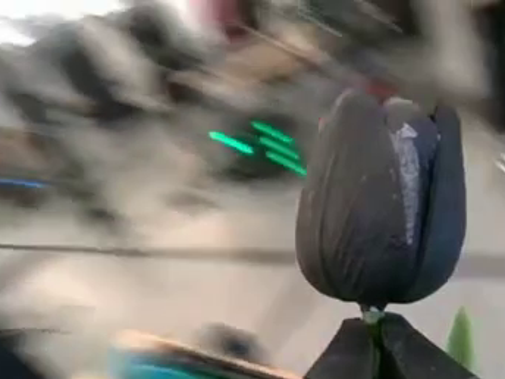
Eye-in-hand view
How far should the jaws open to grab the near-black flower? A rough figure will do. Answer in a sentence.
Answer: It's about 4 centimetres across.
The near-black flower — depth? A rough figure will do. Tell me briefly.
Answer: 10 centimetres from the camera.
